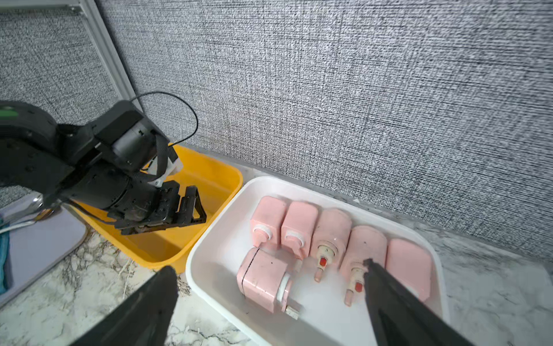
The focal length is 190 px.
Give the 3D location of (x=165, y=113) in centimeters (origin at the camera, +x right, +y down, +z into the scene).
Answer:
(-38.3, -18.7, 71.5)

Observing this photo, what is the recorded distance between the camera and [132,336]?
0.07 meters

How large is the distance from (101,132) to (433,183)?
0.57 meters

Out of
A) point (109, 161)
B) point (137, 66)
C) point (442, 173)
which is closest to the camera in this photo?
point (109, 161)

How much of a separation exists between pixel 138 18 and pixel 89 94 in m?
0.29

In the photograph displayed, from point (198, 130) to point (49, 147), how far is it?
1.634 feet

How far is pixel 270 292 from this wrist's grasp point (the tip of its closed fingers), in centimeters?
19.7

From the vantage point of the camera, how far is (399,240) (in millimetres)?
297

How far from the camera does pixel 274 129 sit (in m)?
0.53

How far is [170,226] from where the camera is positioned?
29.8 centimetres

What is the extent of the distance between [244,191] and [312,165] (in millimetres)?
210

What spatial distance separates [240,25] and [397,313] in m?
0.50

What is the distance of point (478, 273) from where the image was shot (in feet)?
1.13

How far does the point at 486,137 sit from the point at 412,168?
11.5 centimetres

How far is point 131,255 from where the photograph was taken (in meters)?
0.32

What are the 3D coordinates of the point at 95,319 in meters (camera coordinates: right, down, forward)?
(-0.286, 0.233, 0.318)

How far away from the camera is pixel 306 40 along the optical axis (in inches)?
14.90

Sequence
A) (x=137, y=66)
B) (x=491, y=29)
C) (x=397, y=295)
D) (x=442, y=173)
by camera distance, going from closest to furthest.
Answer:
(x=397, y=295) → (x=491, y=29) → (x=442, y=173) → (x=137, y=66)

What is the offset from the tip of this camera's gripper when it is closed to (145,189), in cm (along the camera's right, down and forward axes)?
(-17.8, -2.3, 18.2)

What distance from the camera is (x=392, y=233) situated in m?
0.32

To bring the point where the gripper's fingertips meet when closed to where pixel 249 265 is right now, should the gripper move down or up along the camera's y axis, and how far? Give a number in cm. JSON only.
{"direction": "down", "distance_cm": 8.5}

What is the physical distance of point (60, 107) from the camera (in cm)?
57.8

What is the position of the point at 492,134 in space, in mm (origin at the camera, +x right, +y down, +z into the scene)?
(374, -52, 323)

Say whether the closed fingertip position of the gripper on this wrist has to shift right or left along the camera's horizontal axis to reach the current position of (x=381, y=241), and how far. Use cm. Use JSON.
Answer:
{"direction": "right", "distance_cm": 17.4}

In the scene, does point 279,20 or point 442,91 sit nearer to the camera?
point 442,91

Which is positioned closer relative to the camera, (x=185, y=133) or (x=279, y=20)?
(x=279, y=20)

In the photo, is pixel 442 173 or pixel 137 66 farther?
pixel 137 66
